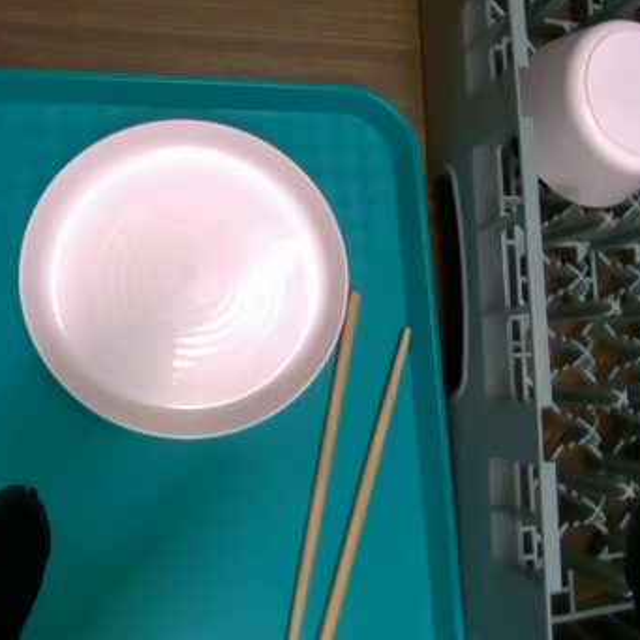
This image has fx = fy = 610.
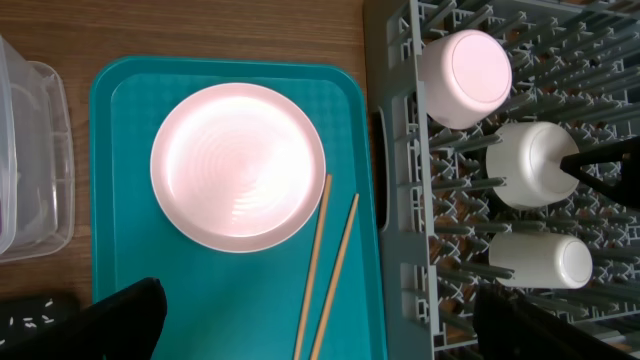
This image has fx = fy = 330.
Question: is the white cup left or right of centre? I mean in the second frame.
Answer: right

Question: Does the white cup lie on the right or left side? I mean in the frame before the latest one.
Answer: right

